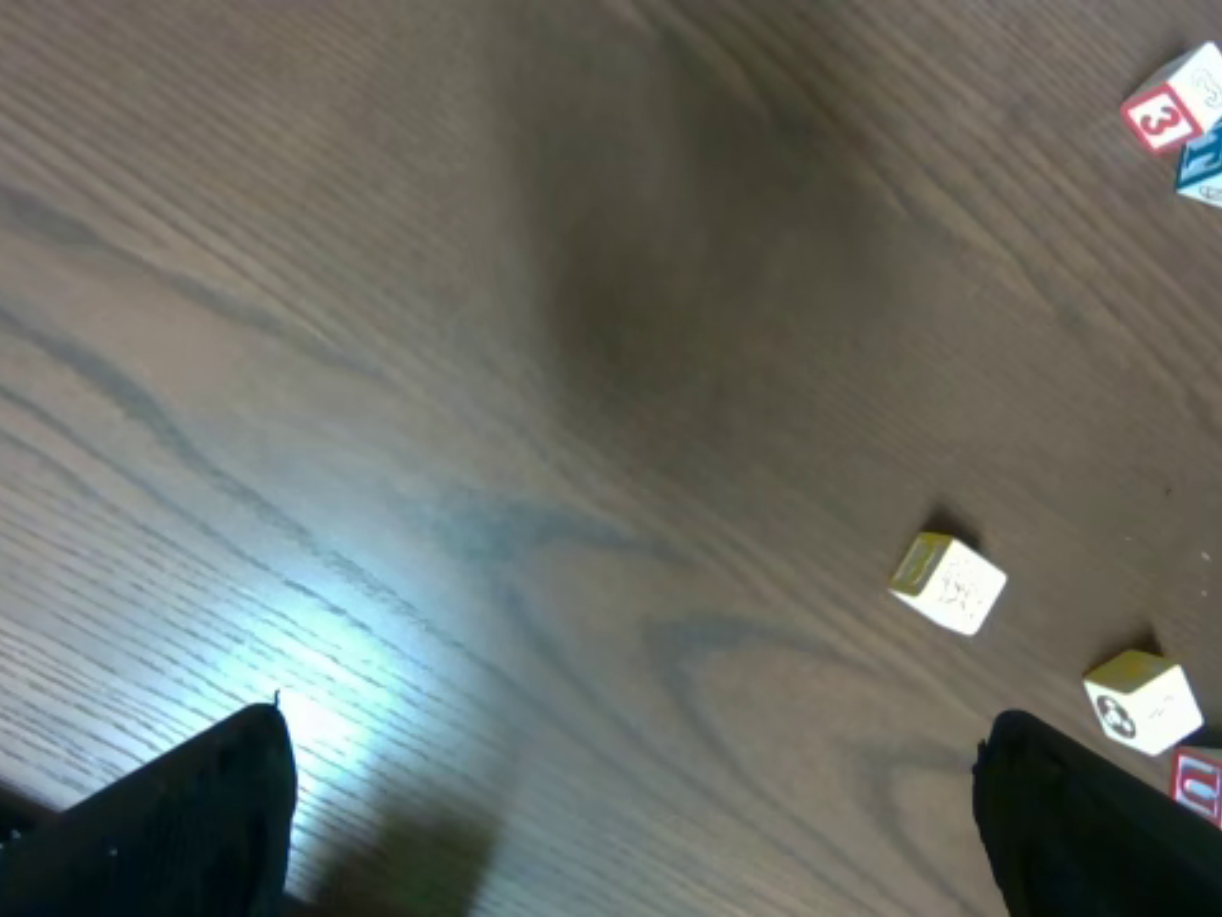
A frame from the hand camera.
Edge to edge, how wide is the block at pixel (1136, 689) (millimeters)? Use a full sentence.
The span of the block at pixel (1136, 689) from edge to edge is 39 millimetres.
